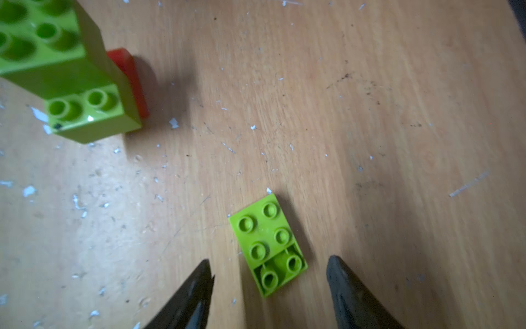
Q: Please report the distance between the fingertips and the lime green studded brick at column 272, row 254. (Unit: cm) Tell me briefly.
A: Looks like 1.6 cm.
